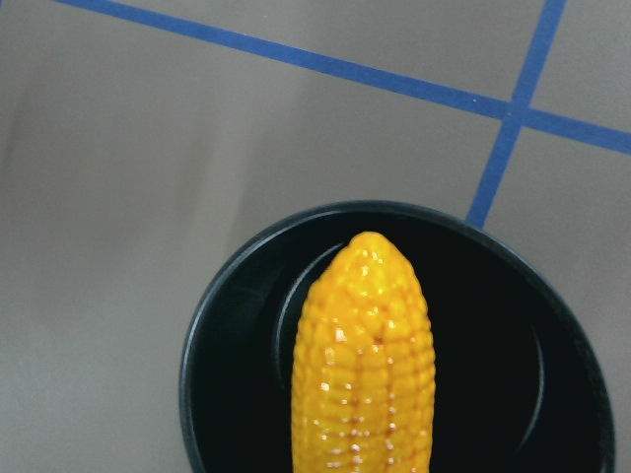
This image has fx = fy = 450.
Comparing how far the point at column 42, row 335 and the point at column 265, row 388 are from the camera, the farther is the point at column 42, row 335.
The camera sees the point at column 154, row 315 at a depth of 31.3 cm.
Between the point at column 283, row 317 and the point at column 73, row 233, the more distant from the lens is the point at column 73, row 233.
